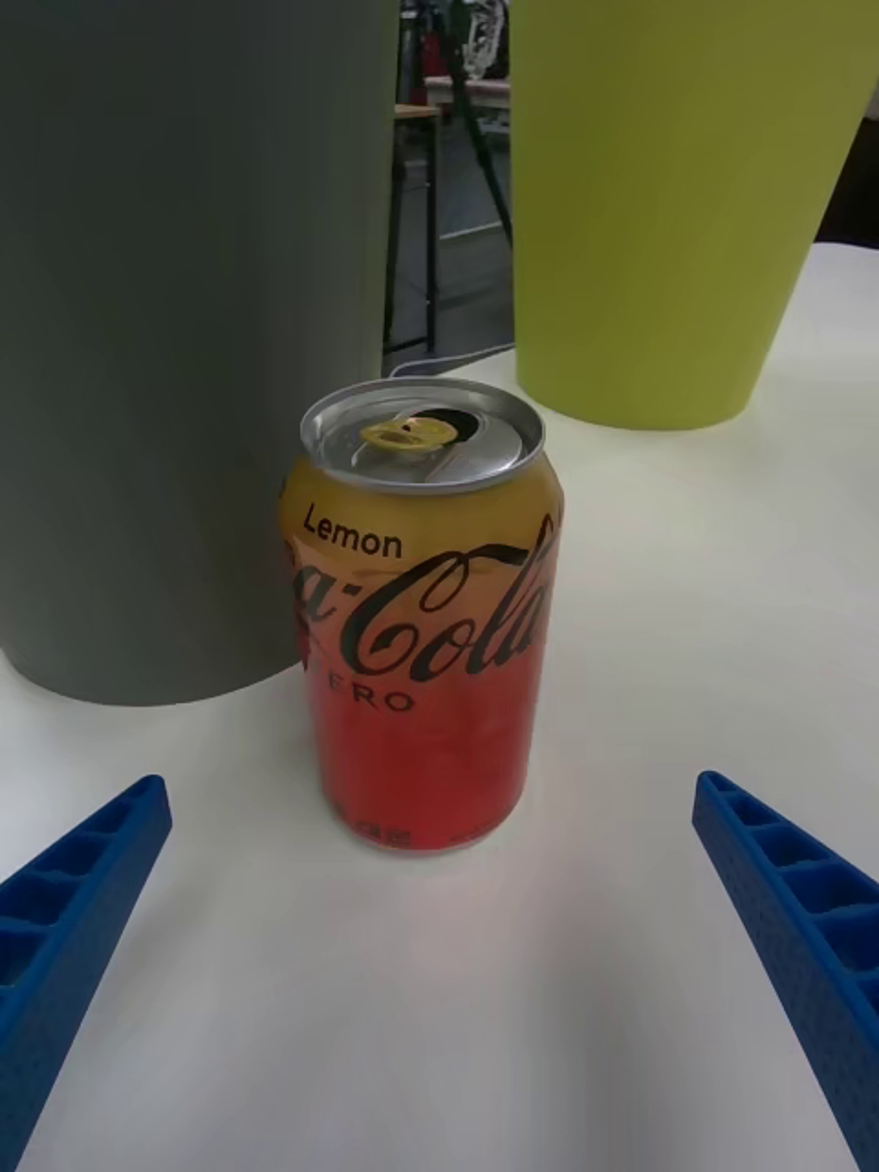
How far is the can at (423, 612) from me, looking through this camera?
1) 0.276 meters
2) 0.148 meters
2)
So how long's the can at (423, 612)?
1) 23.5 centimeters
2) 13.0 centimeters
2)
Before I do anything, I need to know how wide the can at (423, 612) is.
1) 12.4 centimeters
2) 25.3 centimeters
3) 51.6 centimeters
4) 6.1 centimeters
4)
